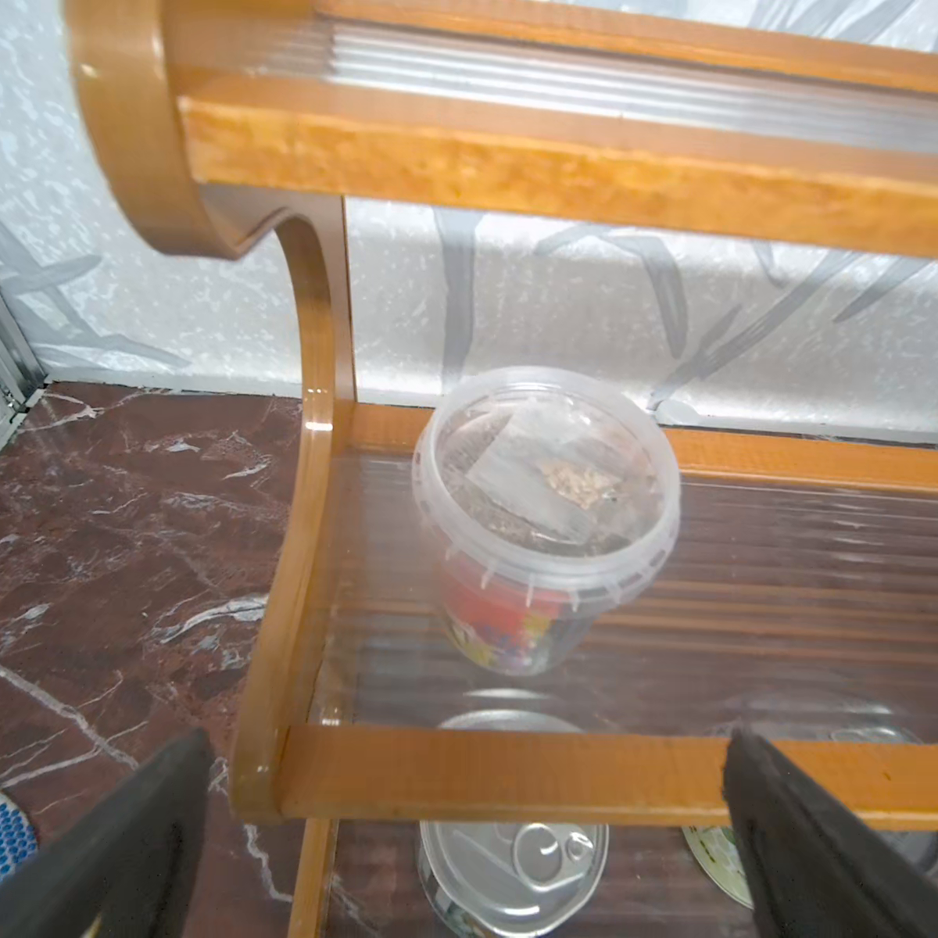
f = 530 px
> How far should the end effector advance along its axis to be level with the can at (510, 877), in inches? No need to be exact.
Approximately 2 inches.
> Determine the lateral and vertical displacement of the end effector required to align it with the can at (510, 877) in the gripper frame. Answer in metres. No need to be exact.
Right 0.02 metres, down 0.13 metres.
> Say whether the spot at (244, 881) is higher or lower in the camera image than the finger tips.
Lower.
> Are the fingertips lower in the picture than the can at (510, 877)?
No.
